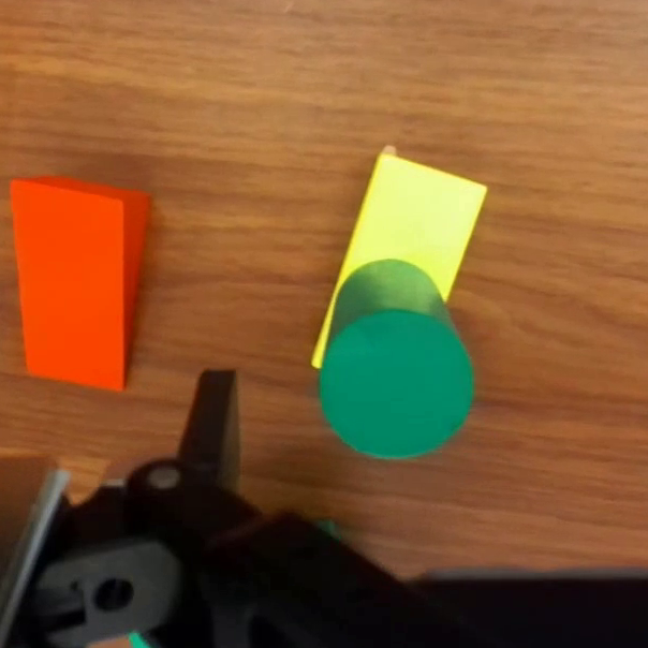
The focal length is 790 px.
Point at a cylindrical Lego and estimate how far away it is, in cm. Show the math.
Location: (395, 383)
Edge pixels: (324, 358), (469, 358)
Apparent size = 469 − 324 = 145 px
Physical size ≈ 2.8 cm
Distance = focal length × physical size / apparent size = 790 × 2.8 / 145 = 15.3 cm
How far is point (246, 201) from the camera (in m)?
0.227
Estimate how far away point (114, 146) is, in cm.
22.8
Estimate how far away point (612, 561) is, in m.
0.238
